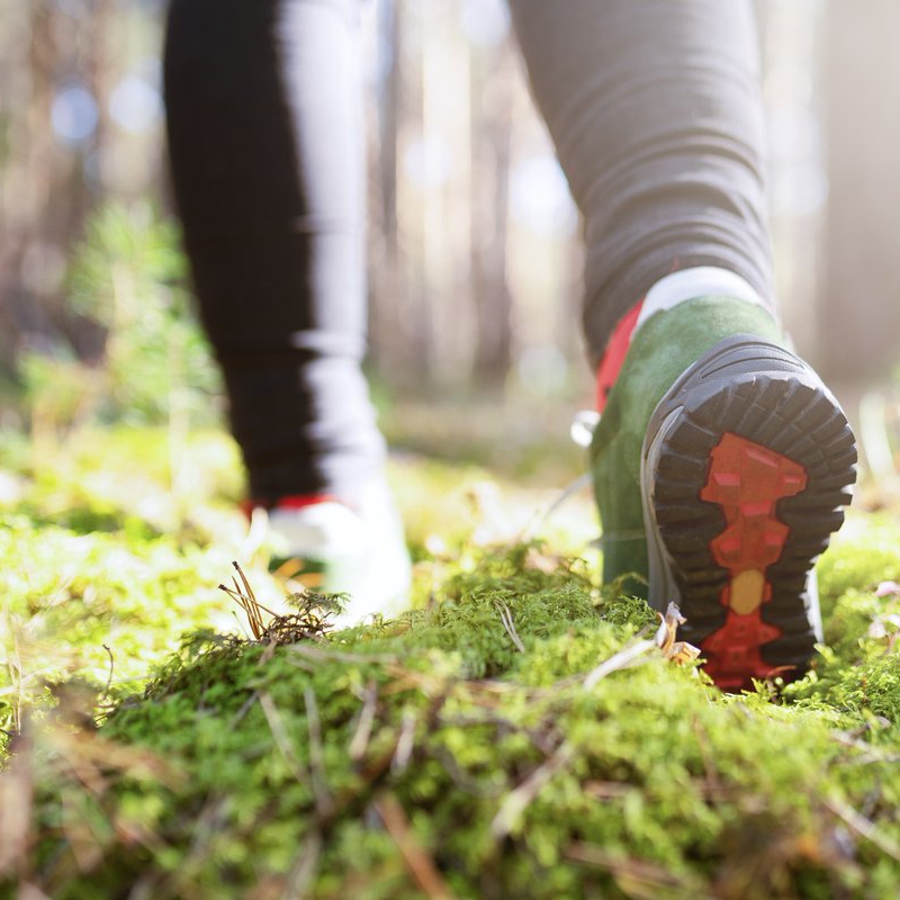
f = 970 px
further back: the white sneaker at (x=350, y=550) or the green hiking boot at (x=722, y=483)	the white sneaker
the white sneaker at (x=350, y=550) width across	90 millimetres
width of the green hiking boot at (x=722, y=483)	107 millimetres
